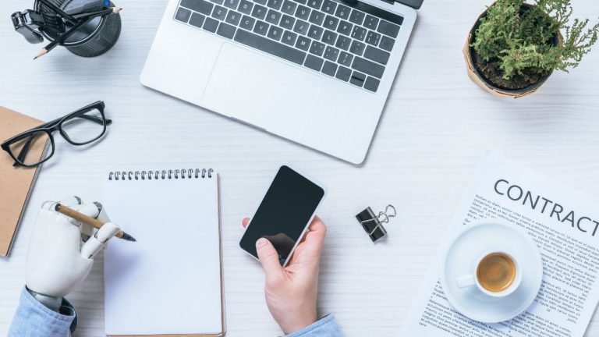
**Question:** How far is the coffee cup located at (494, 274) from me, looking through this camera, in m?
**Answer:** 0.980

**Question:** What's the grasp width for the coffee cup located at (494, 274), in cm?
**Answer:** 5.7

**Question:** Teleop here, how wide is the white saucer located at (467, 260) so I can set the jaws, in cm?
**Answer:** 13.2

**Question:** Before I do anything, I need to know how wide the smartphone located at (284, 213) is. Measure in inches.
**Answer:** 2.7

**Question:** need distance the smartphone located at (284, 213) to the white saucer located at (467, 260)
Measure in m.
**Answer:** 0.244

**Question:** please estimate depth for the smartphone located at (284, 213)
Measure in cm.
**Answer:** 100.1

